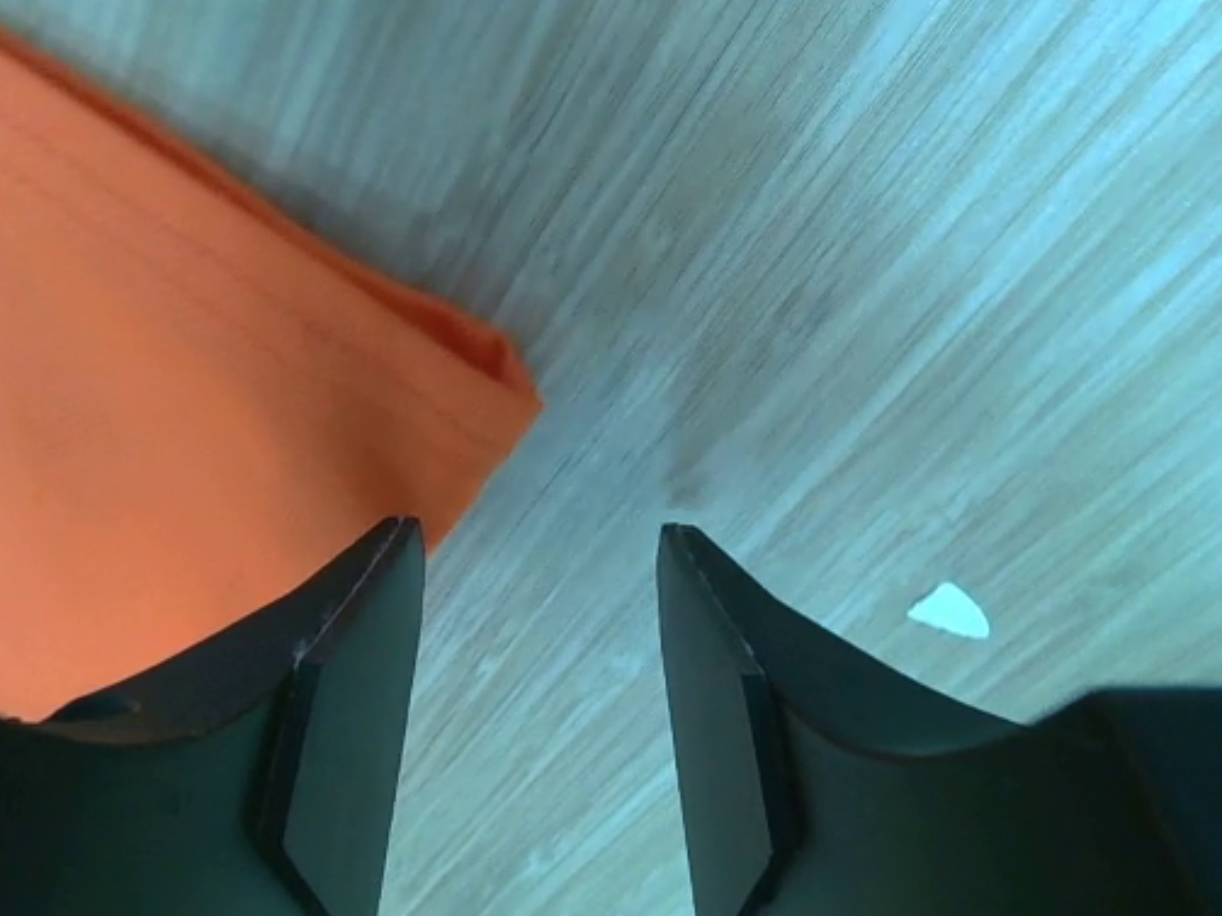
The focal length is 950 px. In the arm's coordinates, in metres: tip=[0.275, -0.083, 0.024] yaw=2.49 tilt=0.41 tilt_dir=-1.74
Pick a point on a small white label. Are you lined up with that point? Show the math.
Small white label: at (946, 608)
Going straight down, the gripper lands at: (554, 493)
Gap right in the picture ~ 0.068 m
Gap up in the picture ~ -0.016 m
Picture right, in the arm's axes = (cos(yaw), sin(yaw)) = (cos(2.49), sin(2.49)) = (-0.795, 0.606)
Picture up, in the arm's axes = (-sin(yaw), cos(yaw)) = (-0.606, -0.795)
Move = gap right * picture right + gap up * picture up = 0.068 * (-0.795, 0.606) + (-0.016) * (-0.606, -0.795) = (-0.044, 0.054) m
Goal = tip + move = (0.275, -0.083) + (-0.044, 0.054) = (0.231, -0.029) m
Distance to move = sqrt((-0.044)**2 + 0.054**2) = 0.070 m
Lined up (within 0.02 m)? 0.070 >= 0.02, so no
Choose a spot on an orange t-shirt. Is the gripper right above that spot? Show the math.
Orange t-shirt: at (88, 402)
Going straight down, the gripper lands at: (554, 493)
Gap right in the picture ~ -0.082 m
Gap up in the picture ~ 0.012 m
Picture right, in the arm's axes = (cos(yaw), sin(yaw)) = (cos(2.49), sin(2.49)) = (-0.795, 0.606)
Picture up, in the arm's axes = (-sin(yaw), cos(yaw)) = (-0.606, -0.795)
Move = gap right * picture right + gap up * picture up = -0.082 * (-0.795, 0.606) + 0.012 * (-0.606, -0.795) = (0.058, -0.059) m
Goal = tip + move = (0.275, -0.083) + (0.058, -0.059) = (0.333, -0.142) m
Distance to move = sqrt(0.058**2 + (-0.059)**2) = 0.083 m
Lined up (within 0.02 m)? 0.083 >= 0.02, so no
